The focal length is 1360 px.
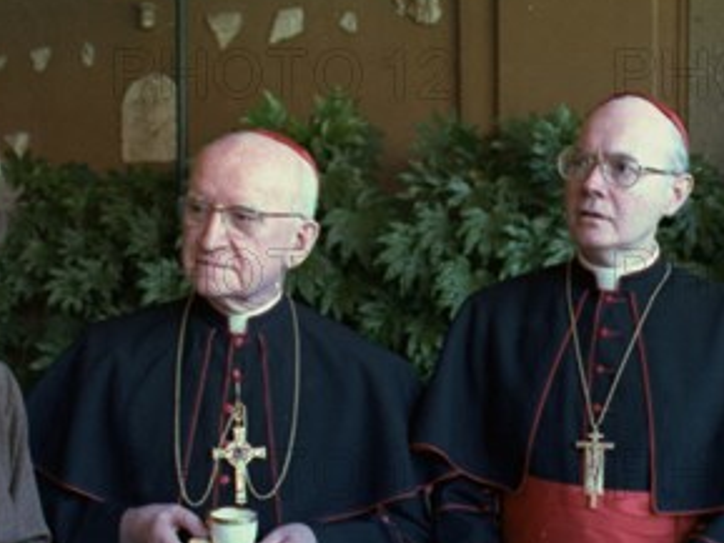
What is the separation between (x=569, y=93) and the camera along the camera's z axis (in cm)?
649

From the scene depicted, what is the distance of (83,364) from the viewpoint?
2.82m

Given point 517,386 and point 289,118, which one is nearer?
point 517,386

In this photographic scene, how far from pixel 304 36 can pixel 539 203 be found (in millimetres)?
2372

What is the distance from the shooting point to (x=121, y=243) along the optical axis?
7.01 meters

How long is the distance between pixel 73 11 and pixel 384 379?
6.35 meters

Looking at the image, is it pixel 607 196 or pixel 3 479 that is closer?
pixel 3 479

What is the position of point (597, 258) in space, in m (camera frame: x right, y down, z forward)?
(0.47, -0.02, 2.74)

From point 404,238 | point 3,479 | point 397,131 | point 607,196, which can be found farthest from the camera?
point 397,131

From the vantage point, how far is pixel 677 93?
6.20 m

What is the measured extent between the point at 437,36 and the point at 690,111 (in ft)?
4.82

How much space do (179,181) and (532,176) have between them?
1576 mm

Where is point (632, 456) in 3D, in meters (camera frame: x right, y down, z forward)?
(0.52, 0.36, 2.60)

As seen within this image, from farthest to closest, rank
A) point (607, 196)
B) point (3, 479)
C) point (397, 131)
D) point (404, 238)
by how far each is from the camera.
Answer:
point (397, 131) > point (404, 238) > point (607, 196) > point (3, 479)

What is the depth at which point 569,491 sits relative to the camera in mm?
2593

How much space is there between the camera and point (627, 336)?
269 centimetres

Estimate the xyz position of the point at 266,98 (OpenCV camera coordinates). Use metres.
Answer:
(-0.44, -0.79, 6.33)

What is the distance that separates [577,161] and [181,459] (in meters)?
0.97

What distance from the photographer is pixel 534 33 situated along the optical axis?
6580 mm

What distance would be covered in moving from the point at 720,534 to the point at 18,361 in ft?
19.1

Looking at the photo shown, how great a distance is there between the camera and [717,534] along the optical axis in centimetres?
254

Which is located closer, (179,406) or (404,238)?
(179,406)

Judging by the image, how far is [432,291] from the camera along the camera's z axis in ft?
18.6
